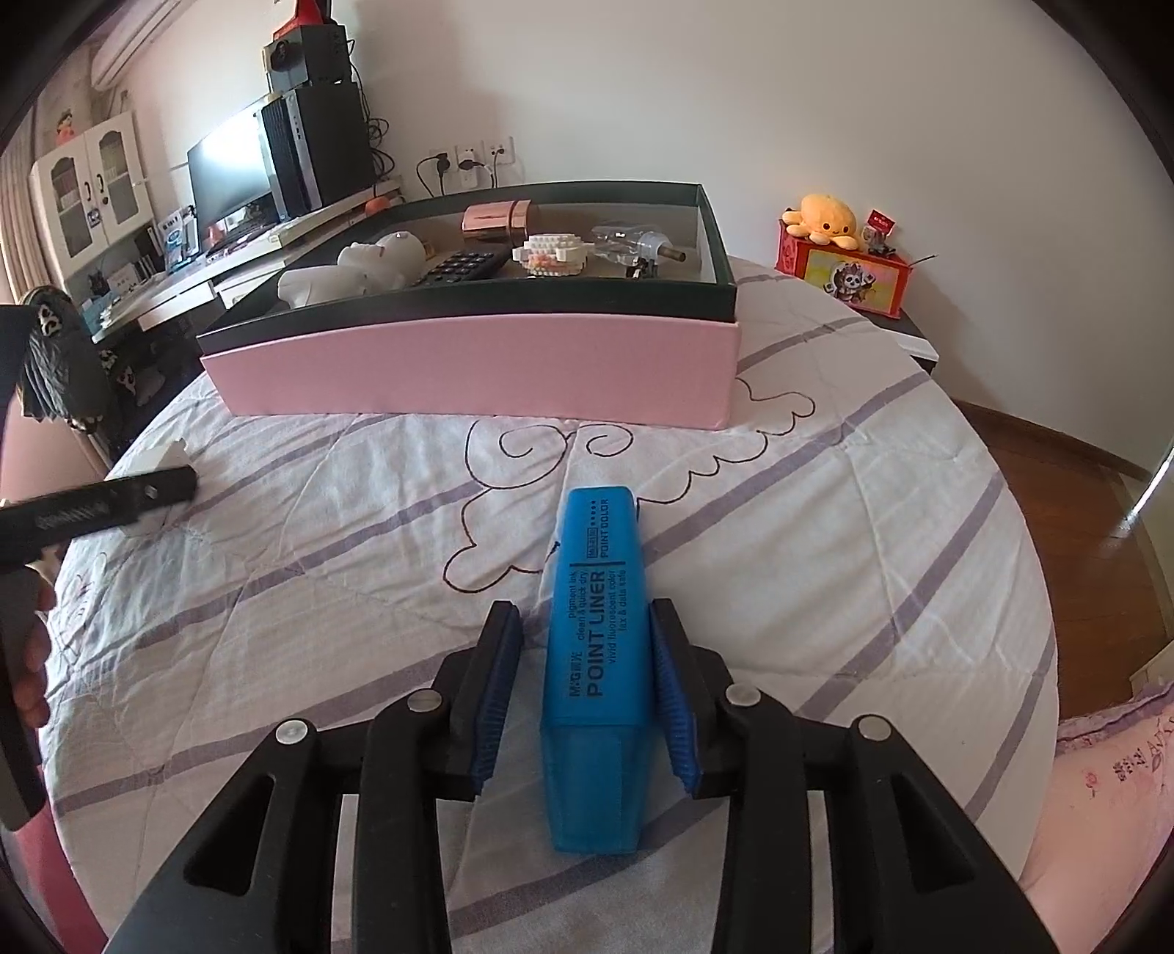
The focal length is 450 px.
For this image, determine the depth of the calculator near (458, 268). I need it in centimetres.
25.7 cm

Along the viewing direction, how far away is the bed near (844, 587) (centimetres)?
11.5 cm

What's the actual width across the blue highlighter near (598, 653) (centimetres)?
2.4 cm

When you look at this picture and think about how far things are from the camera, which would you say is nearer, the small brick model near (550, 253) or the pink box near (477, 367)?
the pink box

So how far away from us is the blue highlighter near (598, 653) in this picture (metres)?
0.098 m

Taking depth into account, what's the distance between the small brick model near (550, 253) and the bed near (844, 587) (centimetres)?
24.5 cm

